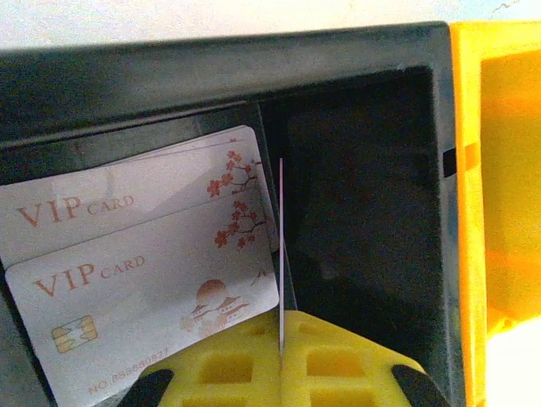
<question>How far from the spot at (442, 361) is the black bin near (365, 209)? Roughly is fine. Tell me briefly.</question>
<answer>Around 51 mm, point to point.</answer>
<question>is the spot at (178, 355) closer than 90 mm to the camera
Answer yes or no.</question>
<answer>Yes.</answer>
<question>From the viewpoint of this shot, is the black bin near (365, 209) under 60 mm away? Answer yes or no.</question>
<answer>No.</answer>
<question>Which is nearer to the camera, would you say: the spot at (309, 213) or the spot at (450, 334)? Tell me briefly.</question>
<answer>The spot at (450, 334) is closer.</answer>
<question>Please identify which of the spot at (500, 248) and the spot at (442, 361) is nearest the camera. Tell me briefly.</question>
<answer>The spot at (442, 361) sits closer.</answer>
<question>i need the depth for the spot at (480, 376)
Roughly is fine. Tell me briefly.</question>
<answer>It's 115 mm away.</answer>
